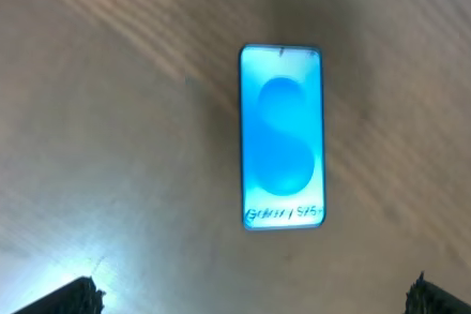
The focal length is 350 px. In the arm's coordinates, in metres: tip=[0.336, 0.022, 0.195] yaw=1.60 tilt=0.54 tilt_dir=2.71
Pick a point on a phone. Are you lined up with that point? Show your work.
Phone: pixel (283, 137)
Going straight down, the gripper lands at: (193, 218)
Gap right in the picture ≈ 0.075 m
Gap up in the picture ≈ 0.071 m
Picture right, in the arm's axes = (cos(yaw), sin(yaw)) = (cos(1.60), sin(1.60)) = (-0.029, 1.000)
Picture up, in the arm's axes = (-sin(yaw), cos(yaw)) = (-1.000, -0.029)
Move = gap right * picture right + gap up * picture up = 0.075 * (-0.029, 1.000) + 0.071 * (-1.000, -0.029) = (-0.073, 0.073) m
Target = tip + move = (0.336, 0.022) + (-0.073, 0.073) = (0.263, 0.095) m
Distance to move = sqrt((-0.073)^2 + 0.073^2) = 0.103 m
Lined up (within 0.02 m)? 0.103 >= 0.02, so no
